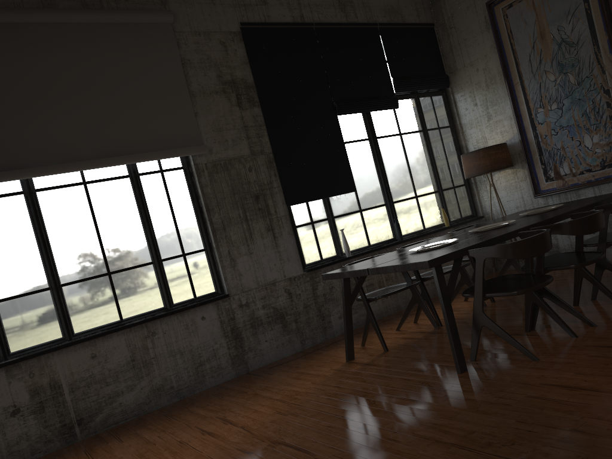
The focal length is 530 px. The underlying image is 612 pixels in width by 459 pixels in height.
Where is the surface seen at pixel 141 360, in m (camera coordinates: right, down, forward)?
(-1.81, 1.26, 5.86)

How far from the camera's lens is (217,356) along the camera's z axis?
633 centimetres

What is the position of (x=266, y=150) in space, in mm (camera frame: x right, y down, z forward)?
(-519, -1269, 7023)

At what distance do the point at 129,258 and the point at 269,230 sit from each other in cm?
179

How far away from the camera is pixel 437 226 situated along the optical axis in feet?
28.5

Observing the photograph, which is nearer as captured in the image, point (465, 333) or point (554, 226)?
point (554, 226)

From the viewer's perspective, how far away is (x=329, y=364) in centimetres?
591

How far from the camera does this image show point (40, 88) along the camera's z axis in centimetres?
561

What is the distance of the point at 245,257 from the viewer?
21.9 ft

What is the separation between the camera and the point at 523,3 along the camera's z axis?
7711 mm

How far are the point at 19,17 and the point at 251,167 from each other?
2.97 meters

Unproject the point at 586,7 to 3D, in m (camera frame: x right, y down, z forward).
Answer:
(3.72, -3.17, 7.03)

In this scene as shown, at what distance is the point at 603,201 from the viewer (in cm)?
601

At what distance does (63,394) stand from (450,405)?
3.87 metres

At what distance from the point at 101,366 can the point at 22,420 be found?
2.84ft

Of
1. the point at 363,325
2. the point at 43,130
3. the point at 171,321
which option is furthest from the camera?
the point at 363,325

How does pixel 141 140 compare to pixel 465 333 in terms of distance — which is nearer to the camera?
pixel 465 333

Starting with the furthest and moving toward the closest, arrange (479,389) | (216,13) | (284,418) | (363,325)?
(363,325) > (216,13) > (284,418) > (479,389)

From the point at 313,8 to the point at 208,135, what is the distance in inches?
107

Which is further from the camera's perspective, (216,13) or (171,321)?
(216,13)

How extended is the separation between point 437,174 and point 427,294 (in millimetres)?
3053

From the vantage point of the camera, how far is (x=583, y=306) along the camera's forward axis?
5.58 metres

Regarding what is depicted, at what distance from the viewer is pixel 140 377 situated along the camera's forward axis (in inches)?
230
